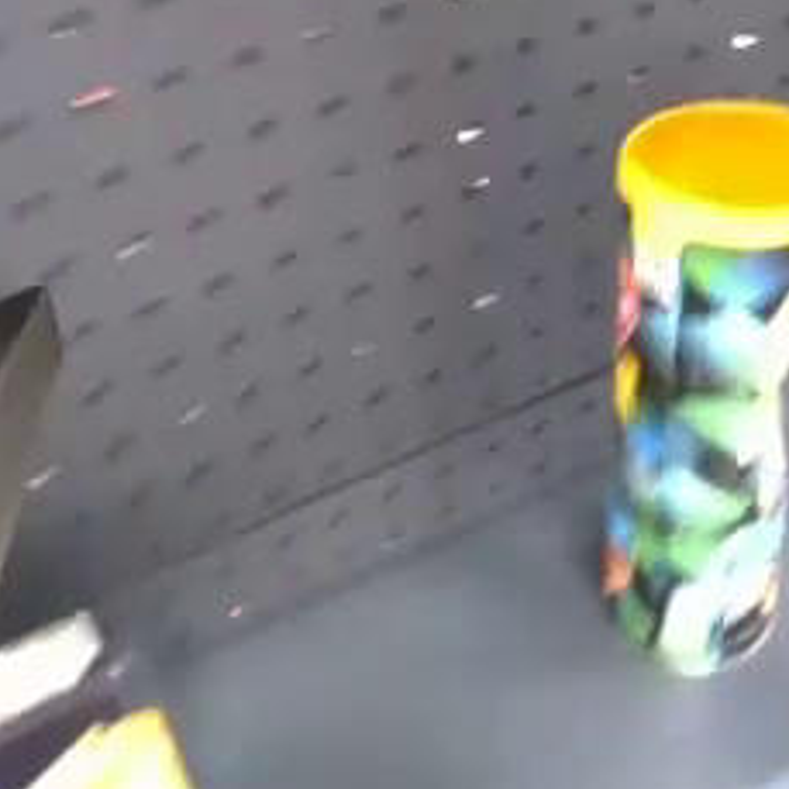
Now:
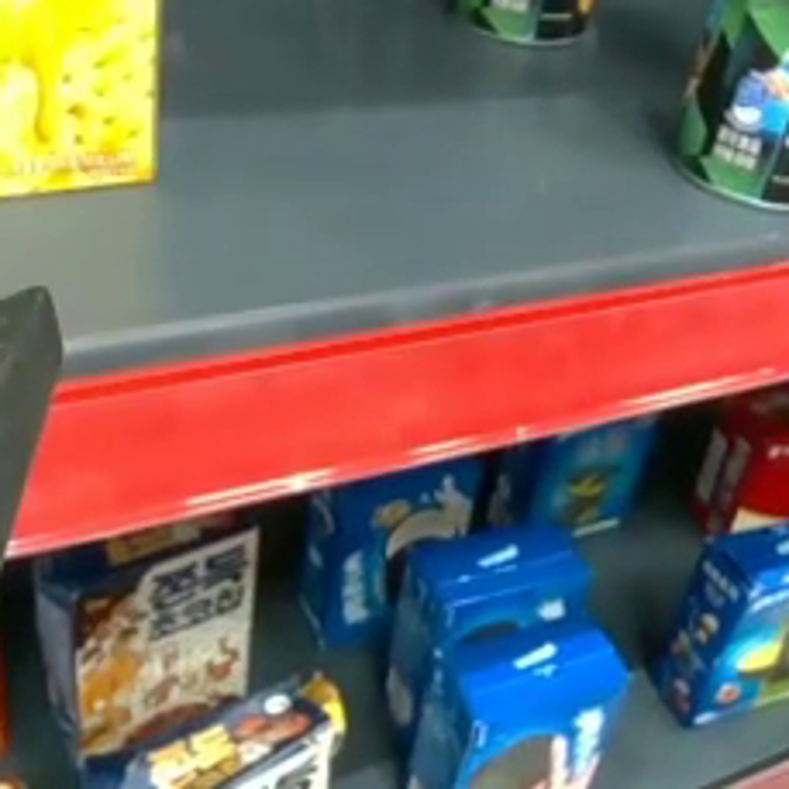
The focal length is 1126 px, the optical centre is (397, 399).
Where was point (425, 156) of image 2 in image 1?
out of view
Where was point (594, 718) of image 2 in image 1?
out of view
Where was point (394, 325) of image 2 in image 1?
out of view
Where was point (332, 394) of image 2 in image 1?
out of view
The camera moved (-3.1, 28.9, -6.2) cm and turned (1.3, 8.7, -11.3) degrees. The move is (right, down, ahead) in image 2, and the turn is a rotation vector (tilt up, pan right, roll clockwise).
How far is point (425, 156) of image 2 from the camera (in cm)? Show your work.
Same point in image 1: out of view, so can't triangulate
Depth by eye ≈ 37.4 cm
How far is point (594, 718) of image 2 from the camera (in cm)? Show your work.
Same point in image 1: out of view, so can't triangulate
Depth by eye ≈ 58.7 cm
